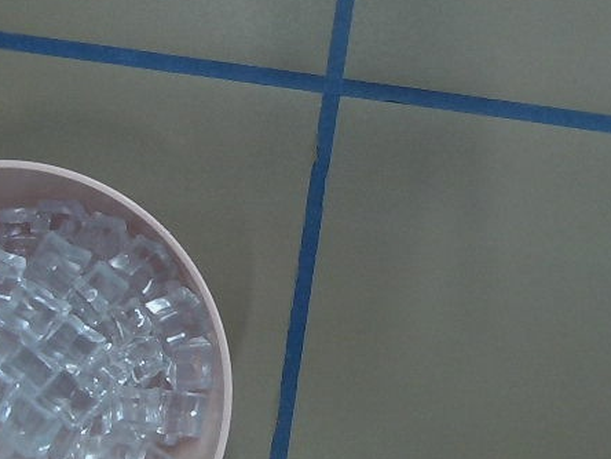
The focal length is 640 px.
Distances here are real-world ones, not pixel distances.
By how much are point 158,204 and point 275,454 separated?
0.162 m

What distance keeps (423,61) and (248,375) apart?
0.689 ft

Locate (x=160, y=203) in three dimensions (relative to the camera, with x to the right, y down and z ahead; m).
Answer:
(-0.085, -0.015, 0.371)

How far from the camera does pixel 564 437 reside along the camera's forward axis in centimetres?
37.5

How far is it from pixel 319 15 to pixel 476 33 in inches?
3.62

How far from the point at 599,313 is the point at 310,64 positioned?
0.223 meters

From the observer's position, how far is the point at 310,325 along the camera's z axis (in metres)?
0.371

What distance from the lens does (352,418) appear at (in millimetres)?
370

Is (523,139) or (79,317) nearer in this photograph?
(79,317)

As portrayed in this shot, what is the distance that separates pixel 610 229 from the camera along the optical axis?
0.382m

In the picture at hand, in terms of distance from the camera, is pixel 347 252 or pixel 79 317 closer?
pixel 79 317

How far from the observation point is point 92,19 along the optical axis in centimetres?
37.5

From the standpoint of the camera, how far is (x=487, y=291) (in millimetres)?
377

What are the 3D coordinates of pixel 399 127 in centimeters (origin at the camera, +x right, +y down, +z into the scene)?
(5.5, -5.9, 38.0)

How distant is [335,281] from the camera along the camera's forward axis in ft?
1.225

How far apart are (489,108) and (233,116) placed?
0.149 m

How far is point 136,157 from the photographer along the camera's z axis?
372 mm

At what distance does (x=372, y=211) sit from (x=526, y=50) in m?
0.130

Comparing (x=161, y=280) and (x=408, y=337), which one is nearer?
(x=161, y=280)

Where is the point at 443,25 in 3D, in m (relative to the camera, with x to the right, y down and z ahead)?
(0.080, -0.118, 0.383)

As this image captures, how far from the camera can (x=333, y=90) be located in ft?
1.243
